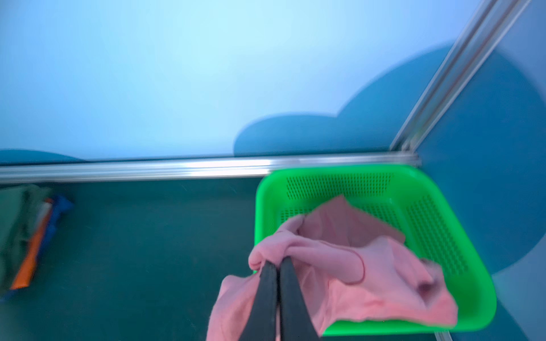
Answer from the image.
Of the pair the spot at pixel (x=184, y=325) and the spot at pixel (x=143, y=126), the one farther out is the spot at pixel (x=143, y=126).
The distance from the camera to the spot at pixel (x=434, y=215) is three hundred seventy-six millimetres.
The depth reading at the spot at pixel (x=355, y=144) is four hundred seventy-four millimetres.
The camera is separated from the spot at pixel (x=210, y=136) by four hundred forty-nine millimetres.
